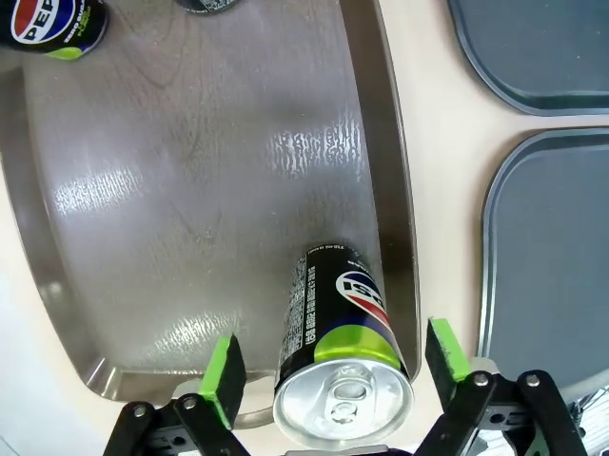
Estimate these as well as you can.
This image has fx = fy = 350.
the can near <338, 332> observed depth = 12.0 cm
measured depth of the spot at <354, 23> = 17.4 cm
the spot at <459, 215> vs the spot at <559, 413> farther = The spot at <459, 215>
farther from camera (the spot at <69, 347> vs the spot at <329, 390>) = The spot at <69, 347>
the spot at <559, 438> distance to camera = 5.9 cm
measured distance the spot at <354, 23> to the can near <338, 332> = 16.8 cm
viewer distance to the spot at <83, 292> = 24.7 cm
